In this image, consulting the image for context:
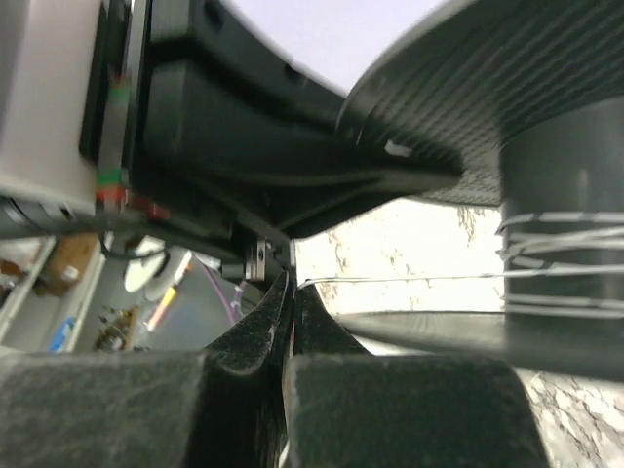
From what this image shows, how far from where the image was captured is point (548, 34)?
8.3 centimetres

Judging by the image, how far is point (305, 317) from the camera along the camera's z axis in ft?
0.33

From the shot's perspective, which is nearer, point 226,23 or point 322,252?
point 226,23

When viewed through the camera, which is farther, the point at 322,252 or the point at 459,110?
the point at 322,252

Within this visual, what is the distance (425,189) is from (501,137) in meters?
0.04

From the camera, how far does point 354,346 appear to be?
8.1cm

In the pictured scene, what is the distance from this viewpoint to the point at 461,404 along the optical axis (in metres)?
0.03

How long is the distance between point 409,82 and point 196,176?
6.1cm

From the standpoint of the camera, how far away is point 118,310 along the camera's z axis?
88.21 inches

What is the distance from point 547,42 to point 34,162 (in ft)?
0.37

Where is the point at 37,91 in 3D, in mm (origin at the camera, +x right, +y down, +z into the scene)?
(-57, -30, 78)

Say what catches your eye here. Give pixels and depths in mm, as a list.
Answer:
- windings (561, 239): 119 mm

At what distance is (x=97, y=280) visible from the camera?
91.13 inches

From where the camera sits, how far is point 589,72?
0.317ft

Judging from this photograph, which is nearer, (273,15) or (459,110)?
(459,110)

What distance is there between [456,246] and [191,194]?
1.463 ft

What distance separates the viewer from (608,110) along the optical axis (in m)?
0.11

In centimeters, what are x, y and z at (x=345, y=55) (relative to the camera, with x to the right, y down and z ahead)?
(5.7, -34.0, 71.2)
